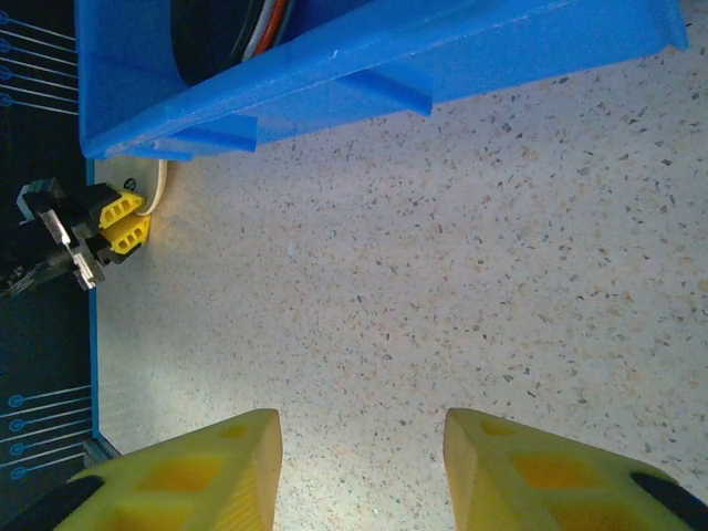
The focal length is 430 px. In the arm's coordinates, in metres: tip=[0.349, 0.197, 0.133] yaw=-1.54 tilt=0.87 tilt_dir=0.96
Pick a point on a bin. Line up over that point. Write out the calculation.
Bin: at (355, 60)
Where the gripper would land: (560, 353)
Gap right in the image: about -0.025 m
Gap up in the image: about 0.099 m
Image right, in the arm's axes = (cos(yaw), sin(yaw)) = (cos(-1.54), sin(-1.54)) = (0.031, -1.000)
Image up, in the arm's axes = (-sin(yaw), cos(yaw)) = (1.000, 0.031)
Move = gap right * image right + gap up * image up = -0.025 * (0.031, -1.000) + 0.099 * (1.000, 0.031) = (0.098, 0.028) m
Target = tip + move = (0.349, 0.197) + (0.098, 0.028) = (0.447, 0.225) m
Length of the move = sqrt(0.098^2 + 0.028^2) = 0.102 m
Lined up to begin with (within 0.02 m)? 0.102 >= 0.02, so no
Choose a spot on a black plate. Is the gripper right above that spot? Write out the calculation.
Black plate: at (212, 30)
Where the gripper would land: (560, 353)
Gap right in the image: about -0.206 m
Gap up in the image: about 0.202 m
Image right, in the arm's axes = (cos(yaw), sin(yaw)) = (cos(-1.54), sin(-1.54)) = (0.031, -1.000)
Image up, in the arm's axes = (-sin(yaw), cos(yaw)) = (1.000, 0.031)
Move = gap right * image right + gap up * image up = -0.206 * (0.031, -1.000) + 0.202 * (1.000, 0.031) = (0.196, 0.212) m
Target = tip + move = (0.349, 0.197) + (0.196, 0.212) = (0.545, 0.409) m
Length of the move = sqrt(0.196^2 + 0.212^2) = 0.289 m
Lined up (within 0.02 m)? 0.289 >= 0.02, so no
